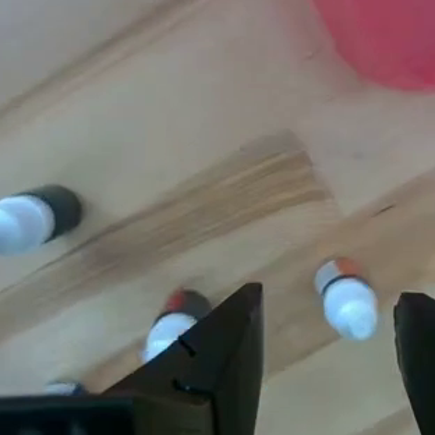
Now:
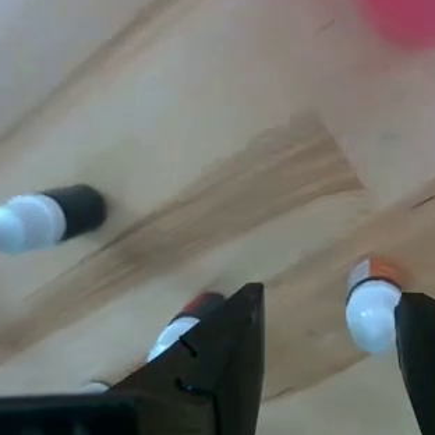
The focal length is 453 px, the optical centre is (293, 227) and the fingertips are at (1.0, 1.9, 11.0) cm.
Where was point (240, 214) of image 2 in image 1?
[217, 218]
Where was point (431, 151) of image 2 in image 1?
[388, 170]
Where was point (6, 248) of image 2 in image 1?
[2, 250]
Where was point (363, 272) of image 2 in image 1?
[332, 271]
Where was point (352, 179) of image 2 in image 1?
[318, 191]
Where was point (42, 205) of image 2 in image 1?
[35, 207]
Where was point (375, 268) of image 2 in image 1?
[342, 267]
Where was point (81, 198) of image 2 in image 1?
[63, 200]
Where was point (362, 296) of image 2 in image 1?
[337, 292]
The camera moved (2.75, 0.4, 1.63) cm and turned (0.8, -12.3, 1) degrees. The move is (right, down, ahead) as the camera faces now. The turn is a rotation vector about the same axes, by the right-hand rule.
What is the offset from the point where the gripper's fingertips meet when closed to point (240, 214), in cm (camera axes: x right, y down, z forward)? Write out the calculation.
In image 1: (217, 218)
Lens distortion: small
Corrected for the turn = (217, 218) rotated by (-0.8, 12.3, -1) degrees = (315, 225)
Parallax in x = 315 − 240 = 75 px
Pixels from centre = 315 − 293 = 22 px
Depth = (focal length × move right − pixels from centre × move ahead) ÷ parallax = (453 × 2.75 − 22 × 1.63) ÷ 75 = (1245.75 − 35.86) ÷ 75 = 1209.89 ÷ 75 = 16.1 cm
Right of the camera = (x − centre x) × depth ÷ focal length = (240 − 293) × 16.1 ÷ 453 = -1.9 cm
Down from the camera = (y − centre y) × depth ÷ focal length = (214 − 227) × 16.1 ÷ 453 = -0.5 cm
From the fingertips = (right, down, depth) − fingertips = (-1.9, -0.5, 16.1) − (1.0, 1.9, 11.0) = (-2.9, -2.4, 5.1) cm
Between the fingers? no
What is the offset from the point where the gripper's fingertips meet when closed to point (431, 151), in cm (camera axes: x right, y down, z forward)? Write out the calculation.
In image 1: (388, 170)
Lens distortion: small
Corrected for the turn = (388, 170) rotated by (-0.8, 12.3, -1) degrees = (495, 170)
Parallax in x = 495 − 431 = 64 px
Pixels from centre = 495 − 293 = 202 px
Depth = (focal length × move right − pixels from centre × move ahead) ÷ parallax = (453 × 2.75 − 202 × 1.63) ÷ 64 = (1245.75 − 329.26) ÷ 64 = 916.49 ÷ 64 = 14.3 cm
Right of the camera = (x − centre x) × depth ÷ focal length = (431 − 293) × 14.3 ÷ 453 = 4.4 cm
Down from the camera = (y − centre y) × depth ÷ focal length = (151 − 227) × 14.3 ÷ 453 = -2.4 cm
From the fingertips = (right, down, depth) − fingertips = (4.4, -2.4, 14.3) − (1.0, 1.9, 11.0) = (3.4, -4.3, 3.3) cm
Between the fingers? no
